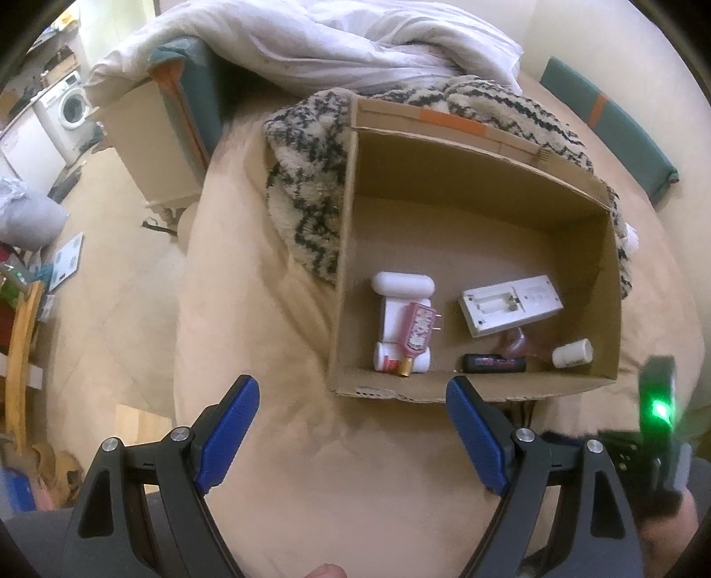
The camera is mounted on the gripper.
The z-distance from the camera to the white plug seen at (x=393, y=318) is 24 cm.
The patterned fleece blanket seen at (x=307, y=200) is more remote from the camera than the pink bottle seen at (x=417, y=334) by 4 cm.
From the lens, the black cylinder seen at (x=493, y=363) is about 25 cm away.
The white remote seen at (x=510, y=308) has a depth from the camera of 24 cm.
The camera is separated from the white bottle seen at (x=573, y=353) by 22 cm.
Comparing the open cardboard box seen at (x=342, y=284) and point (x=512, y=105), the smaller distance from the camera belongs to the open cardboard box seen at (x=342, y=284).
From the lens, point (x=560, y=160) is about 26 cm away.
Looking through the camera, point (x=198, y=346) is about 25 cm away.
